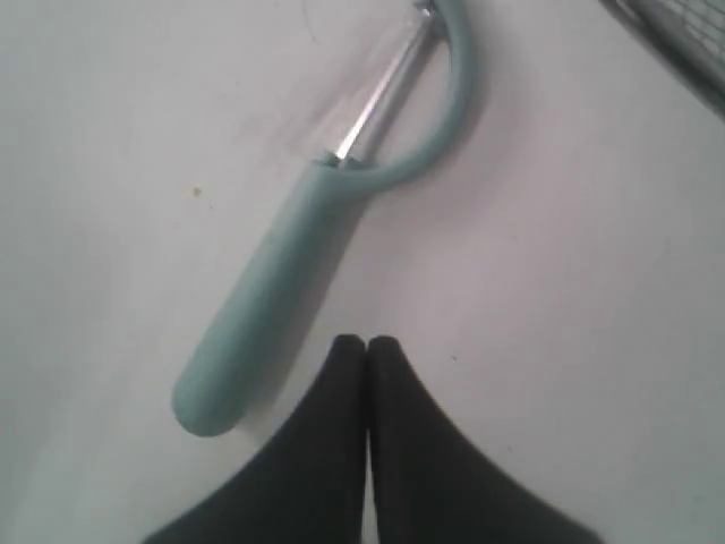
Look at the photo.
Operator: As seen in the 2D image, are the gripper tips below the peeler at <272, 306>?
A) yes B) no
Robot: A) yes
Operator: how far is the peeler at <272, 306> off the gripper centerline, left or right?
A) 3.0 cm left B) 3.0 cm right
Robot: A) 3.0 cm left
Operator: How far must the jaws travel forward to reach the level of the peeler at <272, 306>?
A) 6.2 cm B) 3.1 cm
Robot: A) 6.2 cm
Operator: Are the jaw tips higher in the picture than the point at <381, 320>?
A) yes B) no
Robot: B) no
